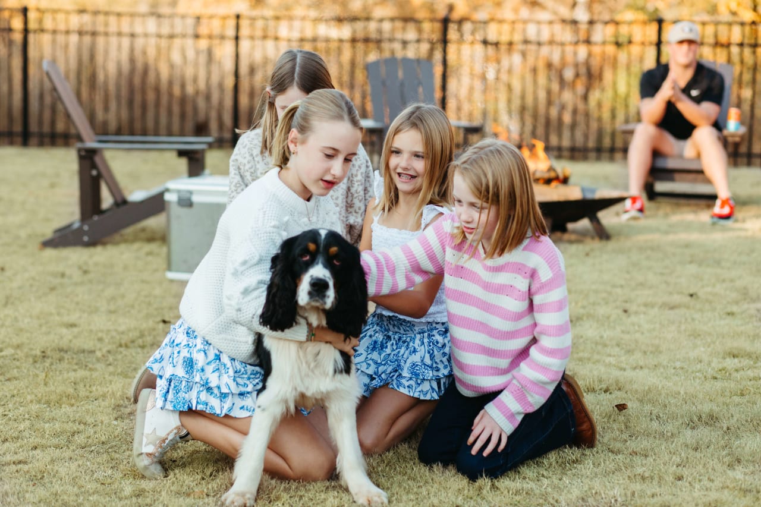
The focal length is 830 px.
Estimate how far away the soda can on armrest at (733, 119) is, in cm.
883.6
